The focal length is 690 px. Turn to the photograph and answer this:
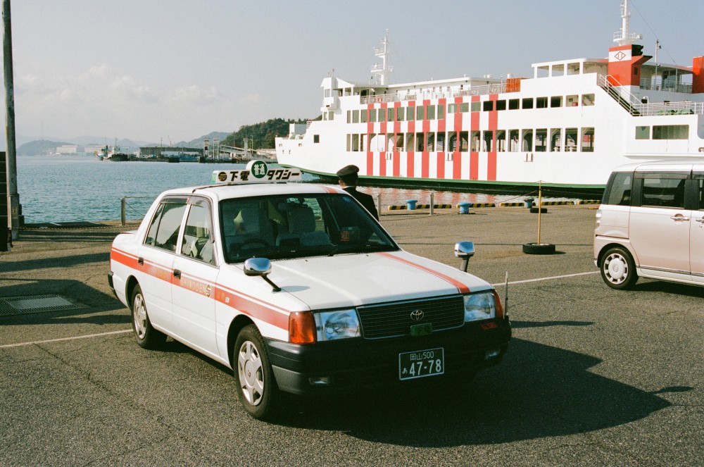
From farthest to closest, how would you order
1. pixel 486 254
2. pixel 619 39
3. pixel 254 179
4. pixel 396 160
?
1. pixel 396 160
2. pixel 619 39
3. pixel 486 254
4. pixel 254 179

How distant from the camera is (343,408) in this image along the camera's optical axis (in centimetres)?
493

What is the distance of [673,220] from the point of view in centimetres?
905

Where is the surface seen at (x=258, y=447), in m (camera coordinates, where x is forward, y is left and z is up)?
(4.16, 0.56, -1.29)

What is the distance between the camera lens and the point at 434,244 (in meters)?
16.3

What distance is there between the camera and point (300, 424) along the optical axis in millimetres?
4590

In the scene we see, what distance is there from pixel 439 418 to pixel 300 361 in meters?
1.13

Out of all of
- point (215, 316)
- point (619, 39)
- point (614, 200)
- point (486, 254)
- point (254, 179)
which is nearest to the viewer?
point (215, 316)

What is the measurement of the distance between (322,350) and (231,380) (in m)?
1.63

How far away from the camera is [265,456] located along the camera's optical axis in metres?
4.02

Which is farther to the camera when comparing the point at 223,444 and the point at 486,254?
the point at 486,254

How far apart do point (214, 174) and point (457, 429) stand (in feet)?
11.8

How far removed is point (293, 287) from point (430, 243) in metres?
12.1

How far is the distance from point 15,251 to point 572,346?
12712 mm

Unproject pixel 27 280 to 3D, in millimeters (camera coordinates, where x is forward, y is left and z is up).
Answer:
(11070, 5209, -756)

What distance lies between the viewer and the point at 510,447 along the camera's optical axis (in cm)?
414

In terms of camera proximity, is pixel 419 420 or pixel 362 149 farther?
pixel 362 149

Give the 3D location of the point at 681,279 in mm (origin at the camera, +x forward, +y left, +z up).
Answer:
(9023, -4310, -598)

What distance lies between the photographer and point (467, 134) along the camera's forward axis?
5169 cm

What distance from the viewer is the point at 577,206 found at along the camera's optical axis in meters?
31.1

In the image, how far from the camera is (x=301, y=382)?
422cm

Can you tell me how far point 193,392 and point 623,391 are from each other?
10.7 ft

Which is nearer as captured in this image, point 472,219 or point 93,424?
point 93,424
